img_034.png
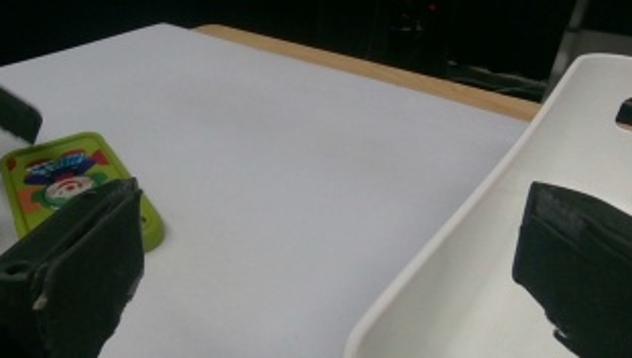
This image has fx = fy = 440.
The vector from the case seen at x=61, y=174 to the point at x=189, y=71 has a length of 23 centimetres.
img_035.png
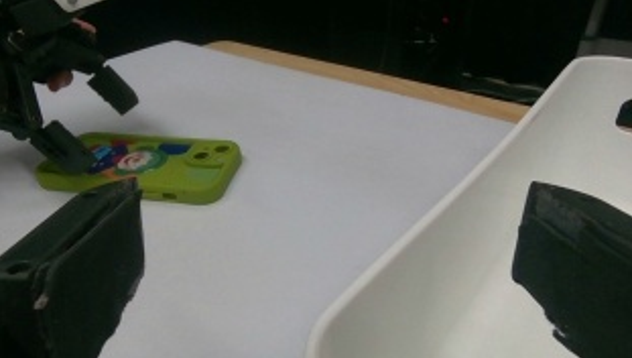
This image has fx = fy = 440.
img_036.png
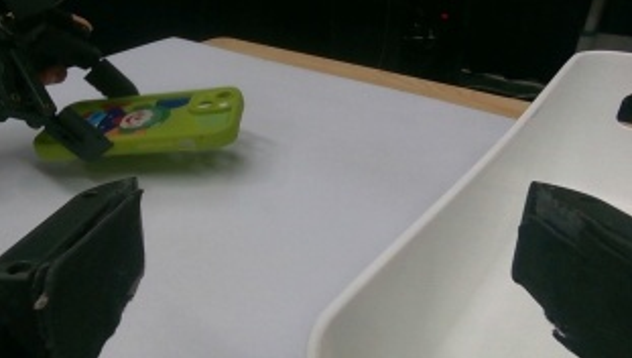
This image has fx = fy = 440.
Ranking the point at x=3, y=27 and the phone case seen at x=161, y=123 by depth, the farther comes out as the phone case seen at x=161, y=123.
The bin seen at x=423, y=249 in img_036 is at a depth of 14 centimetres.
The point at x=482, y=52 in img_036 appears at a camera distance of 215 centimetres.
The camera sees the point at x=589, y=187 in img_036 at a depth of 30 centimetres.
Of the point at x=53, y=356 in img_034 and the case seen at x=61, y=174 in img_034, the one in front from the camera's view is the point at x=53, y=356 in img_034.
